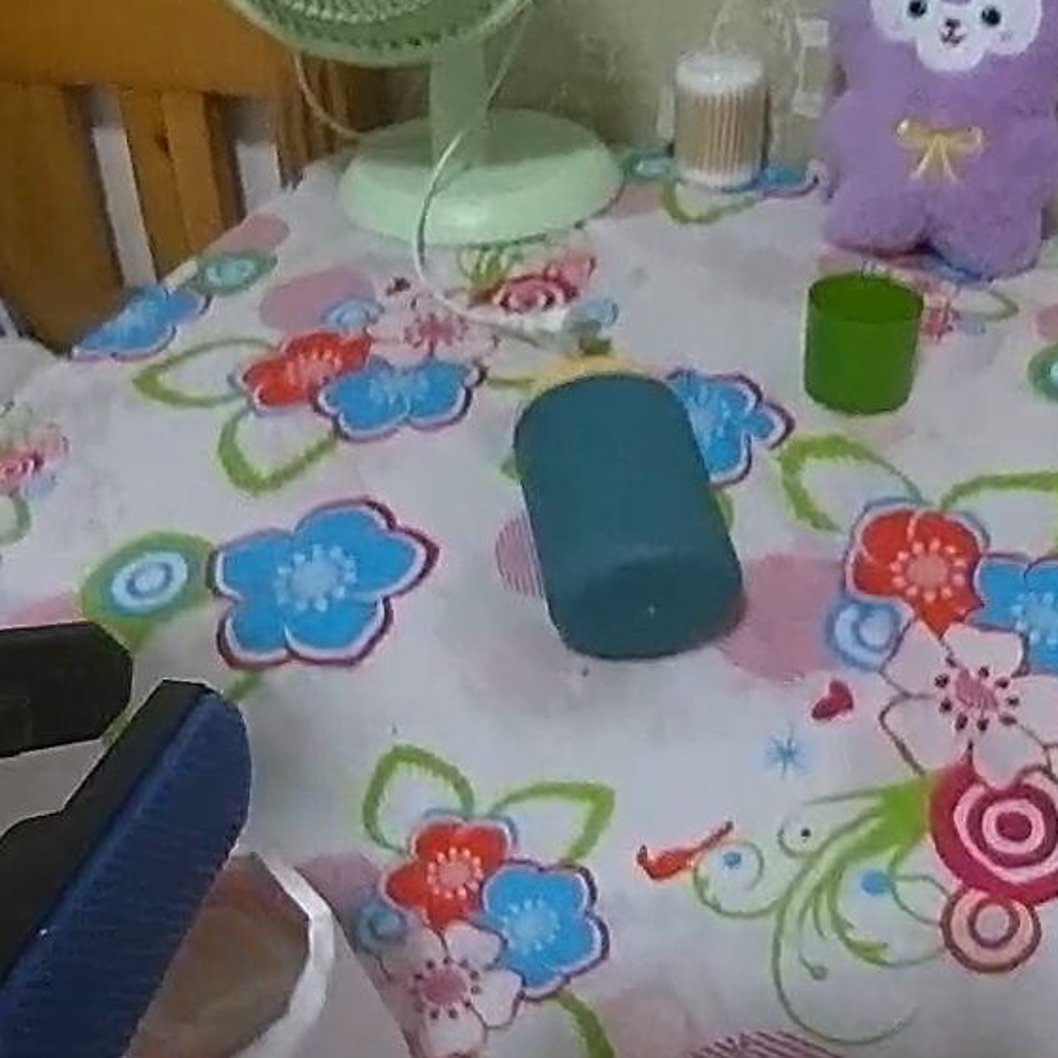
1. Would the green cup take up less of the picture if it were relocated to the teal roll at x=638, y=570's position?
no
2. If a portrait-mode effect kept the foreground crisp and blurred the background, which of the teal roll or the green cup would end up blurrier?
the green cup
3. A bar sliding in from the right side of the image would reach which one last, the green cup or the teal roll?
the teal roll
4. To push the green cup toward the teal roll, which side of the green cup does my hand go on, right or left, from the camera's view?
right
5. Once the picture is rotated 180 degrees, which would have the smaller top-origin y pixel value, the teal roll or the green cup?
the teal roll
